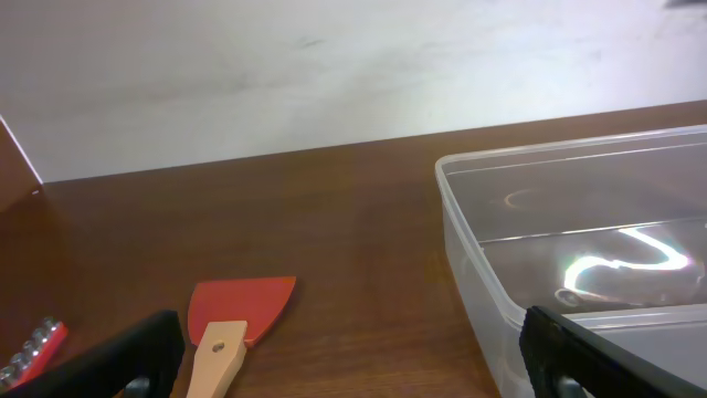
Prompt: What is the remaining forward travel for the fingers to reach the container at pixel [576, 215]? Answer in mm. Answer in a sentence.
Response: Projected onto the approach axis, the distance from the fingertips to the container comes to 239mm.

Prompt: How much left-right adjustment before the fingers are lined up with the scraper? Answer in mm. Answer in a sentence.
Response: The TCP must translate sideways to align with the scraper, by 103mm to the left.

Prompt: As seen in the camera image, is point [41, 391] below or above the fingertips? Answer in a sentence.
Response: In the camera image, point [41, 391] is below the fingertips.

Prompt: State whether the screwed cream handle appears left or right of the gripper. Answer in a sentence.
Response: In the photo, the screwed cream handle is found to the left of the gripper.

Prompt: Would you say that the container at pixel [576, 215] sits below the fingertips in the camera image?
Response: No.

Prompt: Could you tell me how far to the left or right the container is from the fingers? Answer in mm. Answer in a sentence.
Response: In the left-right direction, the container is displaced from the claw by 218mm to the right.

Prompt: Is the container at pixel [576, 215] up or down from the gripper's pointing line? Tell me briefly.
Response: The gripper should go down.

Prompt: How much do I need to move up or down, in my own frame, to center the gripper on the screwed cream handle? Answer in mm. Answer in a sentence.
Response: The TCP, moving up or down in the tool frame to center on the screwed cream handle, needs to go 151mm down.

